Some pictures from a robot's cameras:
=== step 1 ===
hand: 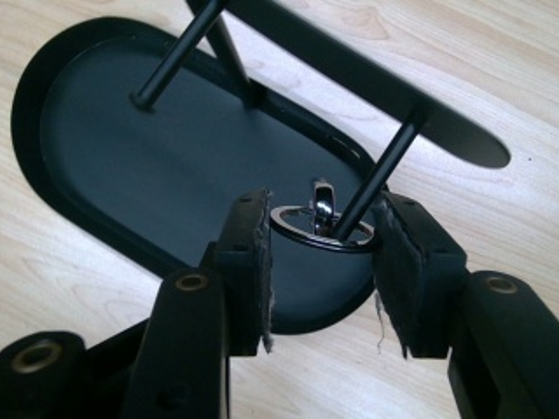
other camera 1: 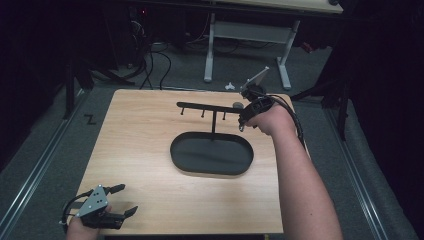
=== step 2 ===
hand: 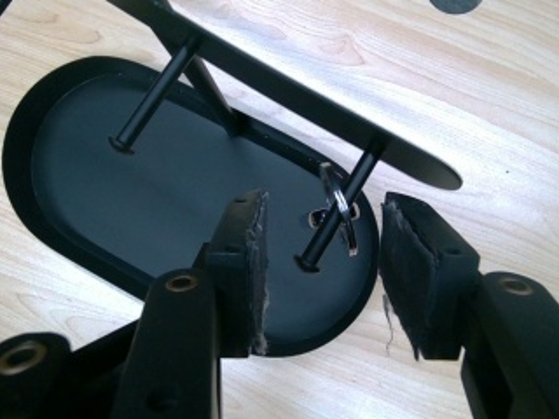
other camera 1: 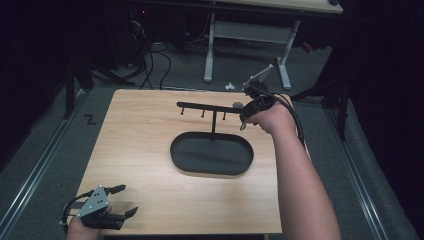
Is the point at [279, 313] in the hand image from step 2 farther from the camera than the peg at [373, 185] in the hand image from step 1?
yes

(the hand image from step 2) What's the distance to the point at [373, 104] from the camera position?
30.3 cm

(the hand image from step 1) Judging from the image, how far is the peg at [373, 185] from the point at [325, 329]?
22.5 cm

